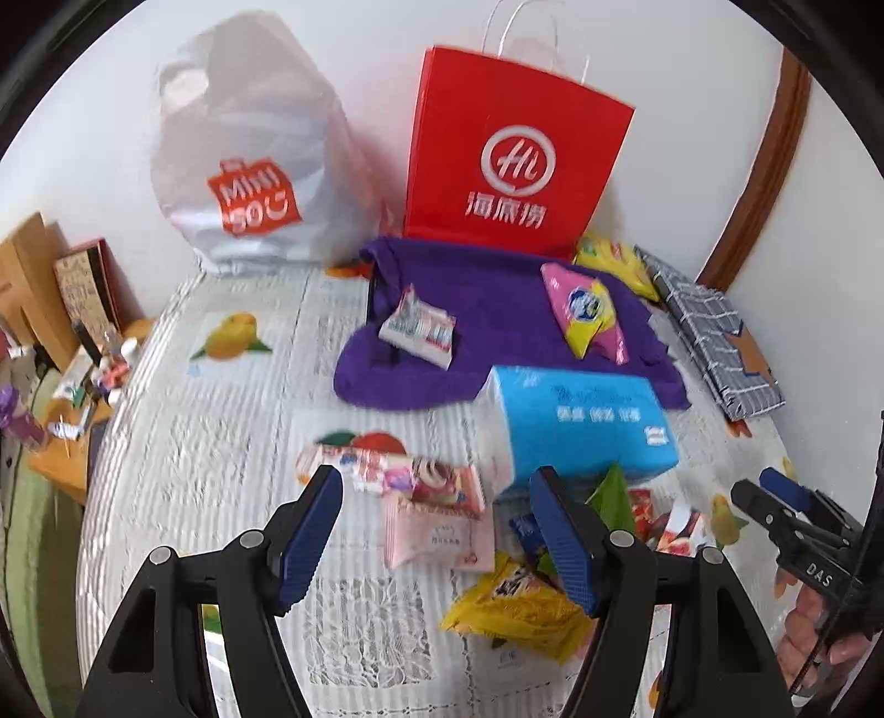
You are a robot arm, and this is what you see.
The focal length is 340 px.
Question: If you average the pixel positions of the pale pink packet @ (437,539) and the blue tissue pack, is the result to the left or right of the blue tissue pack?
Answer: Left

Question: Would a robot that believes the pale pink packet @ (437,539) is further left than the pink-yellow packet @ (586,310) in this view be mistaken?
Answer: No

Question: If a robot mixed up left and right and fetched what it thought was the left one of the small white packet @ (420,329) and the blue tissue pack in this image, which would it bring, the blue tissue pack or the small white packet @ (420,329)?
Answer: The blue tissue pack

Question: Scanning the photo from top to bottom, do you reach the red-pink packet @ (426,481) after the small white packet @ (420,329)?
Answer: Yes

